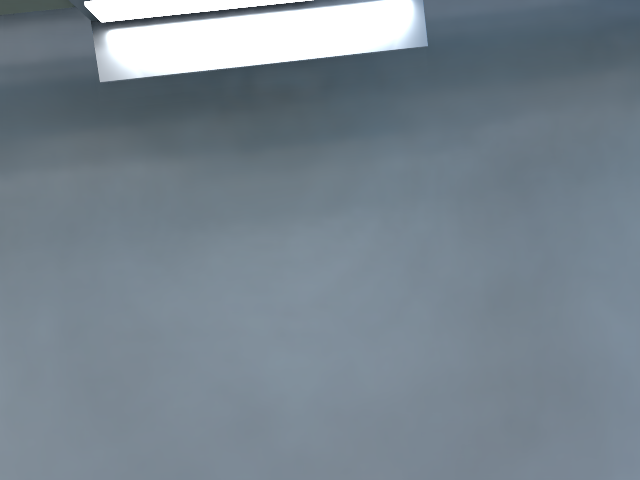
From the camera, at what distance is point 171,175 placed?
0.405 meters

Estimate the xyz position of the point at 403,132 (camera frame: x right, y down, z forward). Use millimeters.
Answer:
(84, -108, 412)

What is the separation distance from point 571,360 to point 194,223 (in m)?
0.418

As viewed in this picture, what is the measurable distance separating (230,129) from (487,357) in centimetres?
35.3

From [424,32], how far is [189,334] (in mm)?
350

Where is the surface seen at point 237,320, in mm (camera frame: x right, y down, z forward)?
(-84, 82, 415)

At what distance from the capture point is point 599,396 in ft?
1.428

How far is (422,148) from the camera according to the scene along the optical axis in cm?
41.4

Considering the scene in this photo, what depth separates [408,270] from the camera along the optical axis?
42.0 cm

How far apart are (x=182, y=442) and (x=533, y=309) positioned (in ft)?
1.277

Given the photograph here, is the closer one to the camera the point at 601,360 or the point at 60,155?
the point at 60,155

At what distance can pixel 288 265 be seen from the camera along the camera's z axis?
0.414 meters

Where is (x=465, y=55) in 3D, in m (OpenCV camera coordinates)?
(0.146, -0.185, 0.410)

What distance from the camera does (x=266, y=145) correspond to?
407 millimetres

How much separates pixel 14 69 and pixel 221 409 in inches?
15.38

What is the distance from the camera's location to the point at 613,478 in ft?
1.447

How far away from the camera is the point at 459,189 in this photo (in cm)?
41.7

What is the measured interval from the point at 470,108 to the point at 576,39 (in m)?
0.129

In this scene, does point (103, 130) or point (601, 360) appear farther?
point (601, 360)

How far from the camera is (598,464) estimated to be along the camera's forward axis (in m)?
0.439
